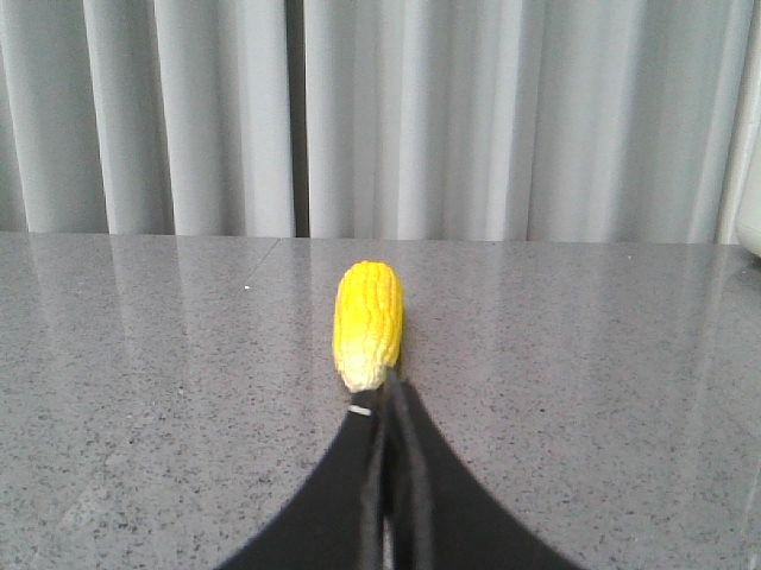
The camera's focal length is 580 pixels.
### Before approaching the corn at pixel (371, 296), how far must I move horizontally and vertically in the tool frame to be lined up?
left 0.009 m, then down 0.090 m

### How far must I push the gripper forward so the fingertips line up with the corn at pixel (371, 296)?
0.280 m

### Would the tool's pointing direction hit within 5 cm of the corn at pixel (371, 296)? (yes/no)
no

